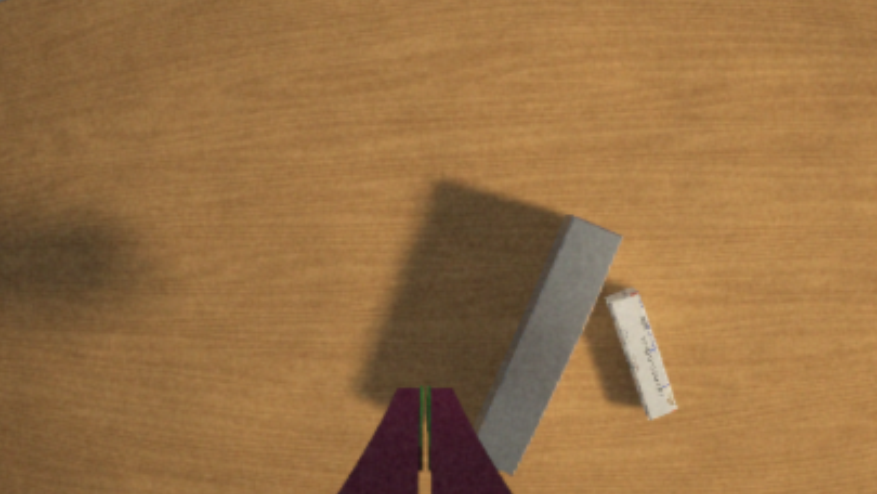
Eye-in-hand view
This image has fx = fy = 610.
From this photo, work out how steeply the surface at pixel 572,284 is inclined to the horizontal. 0 deg
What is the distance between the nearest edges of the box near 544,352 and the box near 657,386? 10 mm
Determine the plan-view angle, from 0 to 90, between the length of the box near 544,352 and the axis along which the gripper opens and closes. 68 deg
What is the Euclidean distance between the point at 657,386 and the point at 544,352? 60 mm
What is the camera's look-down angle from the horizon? 81 deg
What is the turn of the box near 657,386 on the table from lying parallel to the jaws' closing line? 68 deg
